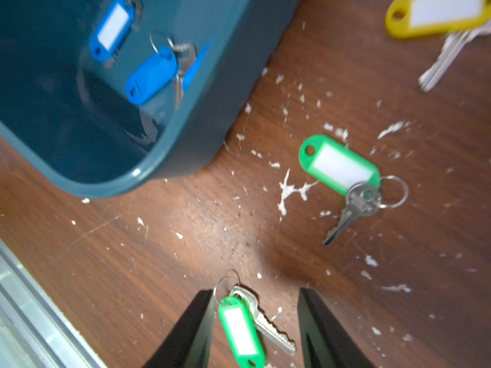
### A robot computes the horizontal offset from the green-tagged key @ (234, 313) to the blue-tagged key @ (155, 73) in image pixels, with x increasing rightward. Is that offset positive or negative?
negative

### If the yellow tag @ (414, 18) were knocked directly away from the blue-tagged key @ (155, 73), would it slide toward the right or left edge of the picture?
right

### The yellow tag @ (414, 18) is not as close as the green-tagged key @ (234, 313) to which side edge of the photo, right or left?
left

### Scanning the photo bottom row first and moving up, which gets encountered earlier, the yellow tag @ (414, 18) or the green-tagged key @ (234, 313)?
the green-tagged key

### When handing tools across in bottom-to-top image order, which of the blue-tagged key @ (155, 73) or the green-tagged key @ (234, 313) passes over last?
the blue-tagged key

